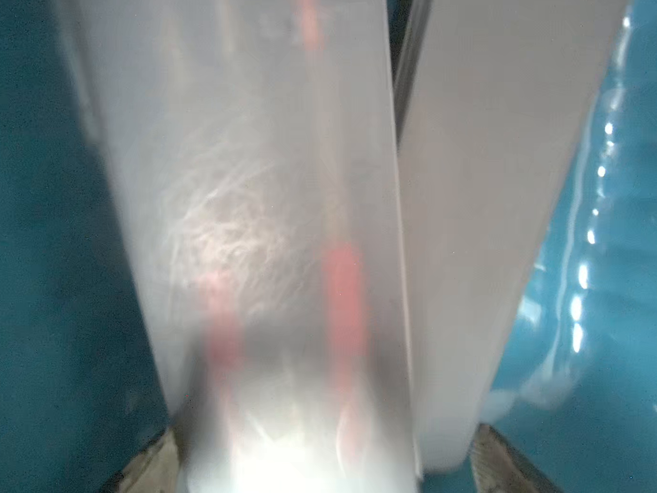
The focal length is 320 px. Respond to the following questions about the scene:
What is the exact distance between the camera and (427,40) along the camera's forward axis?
0.291 ft

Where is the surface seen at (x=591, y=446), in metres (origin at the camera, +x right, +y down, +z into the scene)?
(0.120, 0.086, 0.144)

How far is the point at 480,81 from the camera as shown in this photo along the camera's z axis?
0.093m

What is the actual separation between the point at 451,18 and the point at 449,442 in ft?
0.478

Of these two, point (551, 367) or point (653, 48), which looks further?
point (551, 367)

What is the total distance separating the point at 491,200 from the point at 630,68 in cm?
9.6

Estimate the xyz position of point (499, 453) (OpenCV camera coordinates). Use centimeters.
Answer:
(4.3, 4.9, 7.9)

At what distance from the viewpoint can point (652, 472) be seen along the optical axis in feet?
0.424

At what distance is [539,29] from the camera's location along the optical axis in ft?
0.298

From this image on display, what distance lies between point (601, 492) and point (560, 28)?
165 millimetres

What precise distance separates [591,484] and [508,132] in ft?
0.470

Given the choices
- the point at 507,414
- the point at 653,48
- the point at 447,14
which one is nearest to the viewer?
the point at 447,14

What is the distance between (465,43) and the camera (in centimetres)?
9.0

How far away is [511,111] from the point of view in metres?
0.097

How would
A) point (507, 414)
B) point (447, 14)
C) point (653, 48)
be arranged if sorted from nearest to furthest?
point (447, 14) → point (653, 48) → point (507, 414)

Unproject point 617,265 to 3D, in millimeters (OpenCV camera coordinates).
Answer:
(135, 8, 150)

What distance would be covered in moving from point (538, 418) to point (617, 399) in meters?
0.035

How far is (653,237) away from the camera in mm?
136

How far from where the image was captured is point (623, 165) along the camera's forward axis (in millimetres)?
143

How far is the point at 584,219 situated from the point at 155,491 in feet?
0.652

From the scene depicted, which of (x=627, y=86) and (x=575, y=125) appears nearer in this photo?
(x=575, y=125)

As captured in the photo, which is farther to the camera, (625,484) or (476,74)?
(625,484)

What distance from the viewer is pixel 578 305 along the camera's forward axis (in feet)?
0.542
